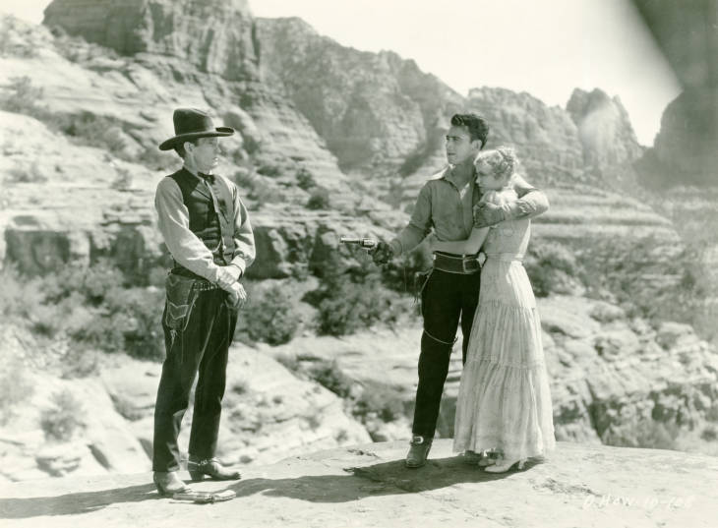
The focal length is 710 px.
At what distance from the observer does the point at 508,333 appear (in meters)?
4.20

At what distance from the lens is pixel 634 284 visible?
31281mm

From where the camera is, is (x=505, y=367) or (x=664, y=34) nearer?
(x=505, y=367)

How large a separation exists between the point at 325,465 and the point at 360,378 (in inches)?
475

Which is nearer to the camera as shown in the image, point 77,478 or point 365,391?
point 77,478

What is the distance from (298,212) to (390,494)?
1980 cm

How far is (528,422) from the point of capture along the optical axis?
4160 millimetres

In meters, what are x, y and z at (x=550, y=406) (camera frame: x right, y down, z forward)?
(1.19, 0.88, 4.38)

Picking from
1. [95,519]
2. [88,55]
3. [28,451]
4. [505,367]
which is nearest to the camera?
[95,519]

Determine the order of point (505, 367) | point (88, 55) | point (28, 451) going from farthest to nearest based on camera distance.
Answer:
point (88, 55) → point (28, 451) → point (505, 367)

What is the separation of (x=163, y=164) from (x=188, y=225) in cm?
2175

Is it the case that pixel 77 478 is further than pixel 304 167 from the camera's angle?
No

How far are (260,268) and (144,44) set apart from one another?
18.2m

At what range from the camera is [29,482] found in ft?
14.7

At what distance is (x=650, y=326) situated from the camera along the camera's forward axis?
80.2ft

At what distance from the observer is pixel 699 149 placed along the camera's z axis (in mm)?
64250

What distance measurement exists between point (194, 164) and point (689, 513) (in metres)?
3.26

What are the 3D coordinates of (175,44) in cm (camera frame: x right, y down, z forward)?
(-916, -1095, 3531)

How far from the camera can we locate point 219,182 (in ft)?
13.4

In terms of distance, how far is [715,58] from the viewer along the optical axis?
13656 millimetres

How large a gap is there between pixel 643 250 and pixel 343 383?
24.9m

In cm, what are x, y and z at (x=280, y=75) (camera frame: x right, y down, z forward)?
(-820, -1981, 7419)

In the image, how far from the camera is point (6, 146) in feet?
60.0
